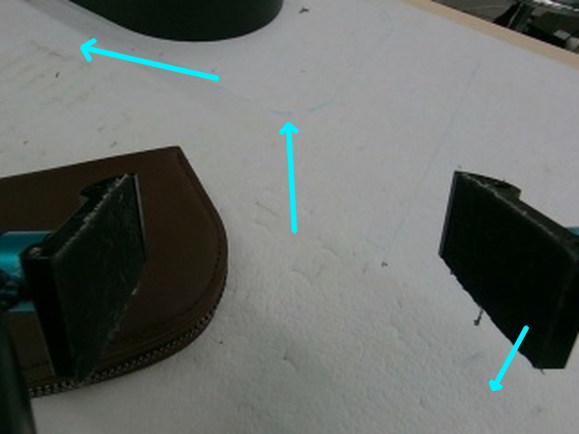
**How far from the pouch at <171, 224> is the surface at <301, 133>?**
roughly 4.3 inches

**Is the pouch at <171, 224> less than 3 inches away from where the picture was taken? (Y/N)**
N

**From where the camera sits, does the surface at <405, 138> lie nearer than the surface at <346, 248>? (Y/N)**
N

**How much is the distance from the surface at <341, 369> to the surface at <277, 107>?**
roughly 6.1 inches

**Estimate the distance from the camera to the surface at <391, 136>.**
roughly 9.3 inches

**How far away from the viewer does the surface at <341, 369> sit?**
roughly 5.9 inches

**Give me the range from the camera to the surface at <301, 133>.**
roughly 8.9 inches

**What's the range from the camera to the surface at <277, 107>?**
roughly 9.4 inches

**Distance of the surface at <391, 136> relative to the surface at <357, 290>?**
roughly 4.2 inches

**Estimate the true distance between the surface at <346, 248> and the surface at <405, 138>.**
roughly 3.6 inches

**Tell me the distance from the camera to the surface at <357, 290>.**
roughly 6.8 inches

